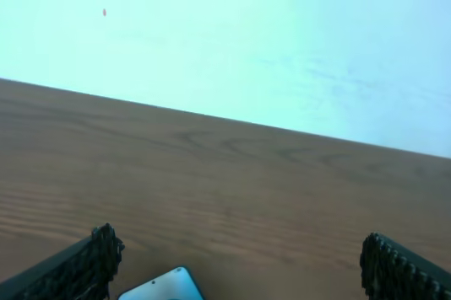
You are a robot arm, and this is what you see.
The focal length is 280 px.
**How far in the gripper's pointing direction does the phone at pixel <171, 289> lie beyond the fingertips? (Unit: cm)**
roughly 11.6 centimetres

**Tell me the sideways offset of the phone at pixel <171, 289> relative to the end effector. (Unit: cm)**
6.9 centimetres left

